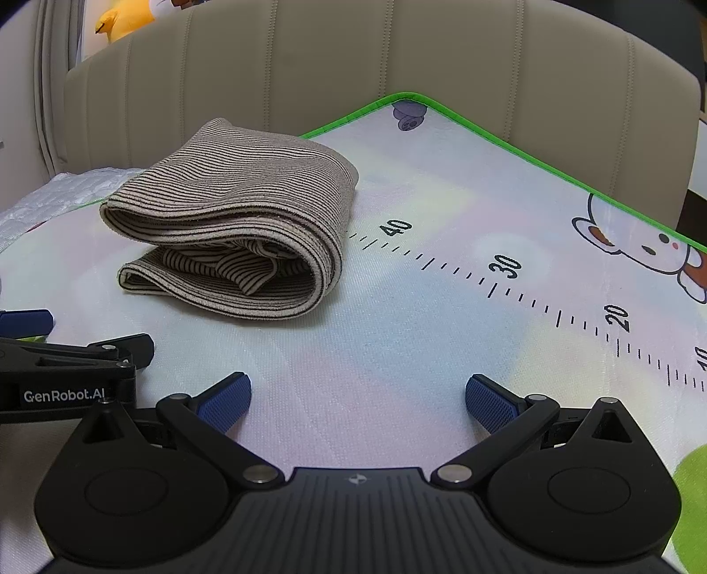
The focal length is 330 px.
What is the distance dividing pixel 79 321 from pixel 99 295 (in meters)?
0.03

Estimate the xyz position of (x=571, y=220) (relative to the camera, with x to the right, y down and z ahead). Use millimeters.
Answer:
(251, -92, 327)

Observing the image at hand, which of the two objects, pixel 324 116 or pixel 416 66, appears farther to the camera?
pixel 324 116

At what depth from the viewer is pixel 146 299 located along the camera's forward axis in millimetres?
192

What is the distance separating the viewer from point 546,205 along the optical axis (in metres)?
0.34

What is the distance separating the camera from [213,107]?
1.535 ft

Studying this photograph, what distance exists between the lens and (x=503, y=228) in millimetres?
294

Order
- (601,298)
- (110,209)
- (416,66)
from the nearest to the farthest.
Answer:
(110,209) < (601,298) < (416,66)

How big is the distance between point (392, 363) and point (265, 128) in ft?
1.54

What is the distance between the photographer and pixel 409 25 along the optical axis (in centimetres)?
34.3

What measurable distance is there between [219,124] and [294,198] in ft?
0.57

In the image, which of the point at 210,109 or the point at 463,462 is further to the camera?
the point at 210,109

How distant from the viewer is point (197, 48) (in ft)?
1.35

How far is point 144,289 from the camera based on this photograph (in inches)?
7.69

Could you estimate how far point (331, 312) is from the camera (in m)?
0.19

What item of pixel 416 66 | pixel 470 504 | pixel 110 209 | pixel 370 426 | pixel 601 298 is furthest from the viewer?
pixel 416 66

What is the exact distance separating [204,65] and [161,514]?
2.113 ft

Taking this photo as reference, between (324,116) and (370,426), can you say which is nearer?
(370,426)

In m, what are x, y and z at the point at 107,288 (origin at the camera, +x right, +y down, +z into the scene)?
(-0.194, -0.007, 0.197)

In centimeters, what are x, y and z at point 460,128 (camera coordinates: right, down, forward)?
(13.8, -23.4, 39.6)

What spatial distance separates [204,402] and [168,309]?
0.12 m

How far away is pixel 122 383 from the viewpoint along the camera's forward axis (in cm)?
8.9

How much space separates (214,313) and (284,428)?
9.4cm
